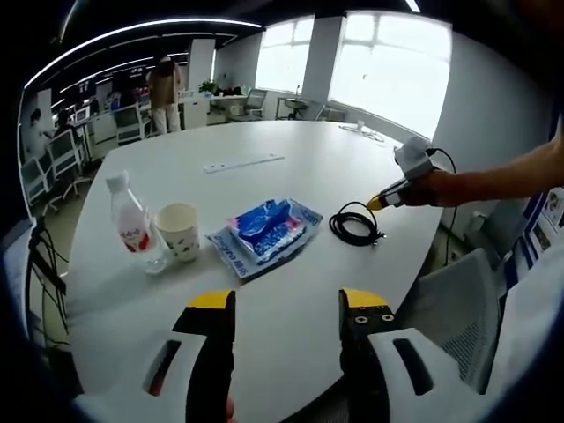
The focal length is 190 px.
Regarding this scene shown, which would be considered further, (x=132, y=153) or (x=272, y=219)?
(x=132, y=153)

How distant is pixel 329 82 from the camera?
2.419 m

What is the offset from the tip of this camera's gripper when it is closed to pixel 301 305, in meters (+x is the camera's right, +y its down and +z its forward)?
(0.023, 0.090, 0.127)

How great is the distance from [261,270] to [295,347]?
13.2cm

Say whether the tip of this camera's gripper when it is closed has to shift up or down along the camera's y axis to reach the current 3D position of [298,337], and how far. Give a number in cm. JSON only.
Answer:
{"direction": "down", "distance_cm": 12.1}

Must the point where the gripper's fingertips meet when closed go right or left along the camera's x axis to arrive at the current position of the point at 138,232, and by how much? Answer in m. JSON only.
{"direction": "left", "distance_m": 0.194}

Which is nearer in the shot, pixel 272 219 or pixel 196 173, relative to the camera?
pixel 272 219

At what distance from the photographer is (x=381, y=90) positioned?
1951 mm

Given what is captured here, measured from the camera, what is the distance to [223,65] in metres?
4.586

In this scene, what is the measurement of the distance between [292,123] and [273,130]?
0.293 metres

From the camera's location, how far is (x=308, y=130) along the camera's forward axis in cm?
110.0

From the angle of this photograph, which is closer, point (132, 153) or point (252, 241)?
point (252, 241)

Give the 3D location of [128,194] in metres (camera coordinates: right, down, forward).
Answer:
(-0.199, -0.020, 0.169)

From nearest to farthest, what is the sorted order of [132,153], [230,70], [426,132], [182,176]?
[182,176] → [132,153] → [426,132] → [230,70]

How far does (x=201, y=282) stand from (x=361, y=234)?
33.7cm

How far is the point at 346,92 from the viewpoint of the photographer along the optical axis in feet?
7.723

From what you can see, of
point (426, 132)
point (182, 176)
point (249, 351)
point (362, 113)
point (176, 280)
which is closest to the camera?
point (249, 351)

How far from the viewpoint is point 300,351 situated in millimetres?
193

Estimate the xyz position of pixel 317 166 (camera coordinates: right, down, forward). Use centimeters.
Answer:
(10.8, -15.6, 65.3)

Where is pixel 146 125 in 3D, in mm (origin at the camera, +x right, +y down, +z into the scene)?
(-2055, -1236, 1927)

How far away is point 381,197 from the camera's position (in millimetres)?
360

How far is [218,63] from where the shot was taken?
4679 mm

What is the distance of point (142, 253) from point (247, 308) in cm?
17.4

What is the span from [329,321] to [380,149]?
3.808 feet

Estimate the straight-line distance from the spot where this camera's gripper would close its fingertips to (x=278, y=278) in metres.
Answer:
0.170

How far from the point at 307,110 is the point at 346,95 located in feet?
3.904

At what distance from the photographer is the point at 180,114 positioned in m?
2.398
